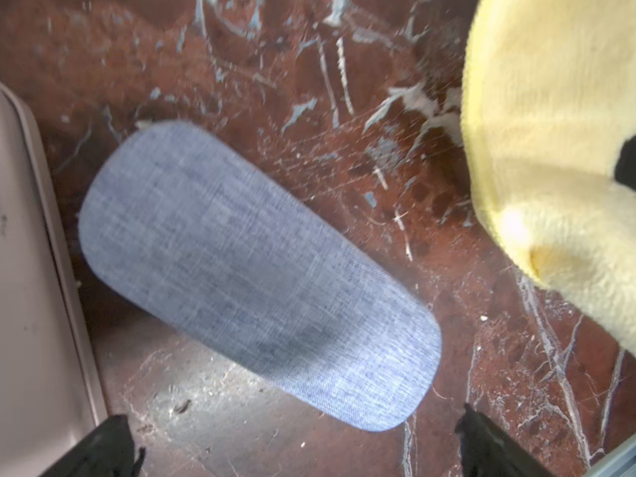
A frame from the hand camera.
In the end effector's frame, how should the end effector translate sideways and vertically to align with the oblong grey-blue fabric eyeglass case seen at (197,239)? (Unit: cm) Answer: Left by 3.3cm; up by 3.8cm.
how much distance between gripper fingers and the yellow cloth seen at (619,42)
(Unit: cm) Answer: 16.0cm.
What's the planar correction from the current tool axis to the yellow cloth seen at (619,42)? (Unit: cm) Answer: Right by 11.1cm; up by 9.3cm.
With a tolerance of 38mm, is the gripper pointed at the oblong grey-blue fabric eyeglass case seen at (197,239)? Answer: No.
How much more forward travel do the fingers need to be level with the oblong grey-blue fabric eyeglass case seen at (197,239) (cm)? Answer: 3.9cm.
